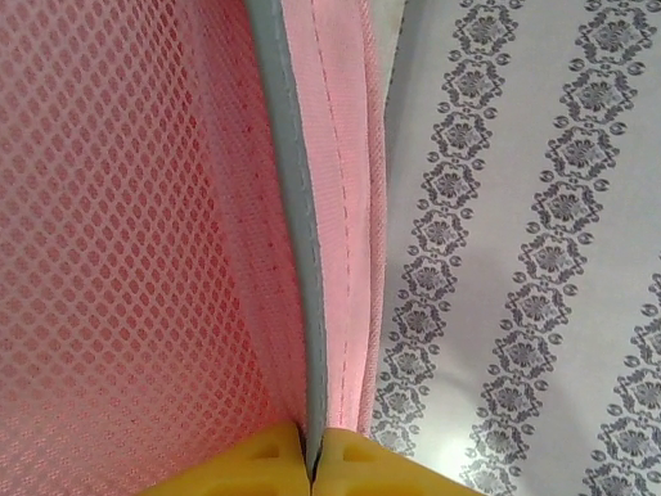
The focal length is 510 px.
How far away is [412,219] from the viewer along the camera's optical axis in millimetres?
658

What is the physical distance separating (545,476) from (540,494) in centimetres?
2.5

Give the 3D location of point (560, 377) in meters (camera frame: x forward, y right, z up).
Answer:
(0.594, 0.268, -0.151)

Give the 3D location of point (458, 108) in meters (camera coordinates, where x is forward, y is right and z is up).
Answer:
(0.620, 0.153, 0.166)

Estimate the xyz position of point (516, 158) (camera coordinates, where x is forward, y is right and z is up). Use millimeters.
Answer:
(596, 213, 102)

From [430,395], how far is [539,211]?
27.1cm

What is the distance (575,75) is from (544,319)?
0.272 m

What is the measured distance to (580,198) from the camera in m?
0.569

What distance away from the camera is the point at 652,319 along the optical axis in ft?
1.797

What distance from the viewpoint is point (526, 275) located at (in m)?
0.602

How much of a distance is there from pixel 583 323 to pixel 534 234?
114 millimetres

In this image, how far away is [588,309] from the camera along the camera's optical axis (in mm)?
575

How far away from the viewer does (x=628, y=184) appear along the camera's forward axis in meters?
0.548

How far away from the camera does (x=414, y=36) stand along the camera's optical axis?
0.634 metres

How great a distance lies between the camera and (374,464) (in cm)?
7.6

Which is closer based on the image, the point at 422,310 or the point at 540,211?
the point at 540,211

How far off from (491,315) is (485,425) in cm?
14.4

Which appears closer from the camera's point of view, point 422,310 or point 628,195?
point 628,195

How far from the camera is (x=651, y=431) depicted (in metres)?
0.556

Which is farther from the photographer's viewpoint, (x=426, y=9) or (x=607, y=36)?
(x=426, y=9)

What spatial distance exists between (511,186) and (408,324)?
21.5cm
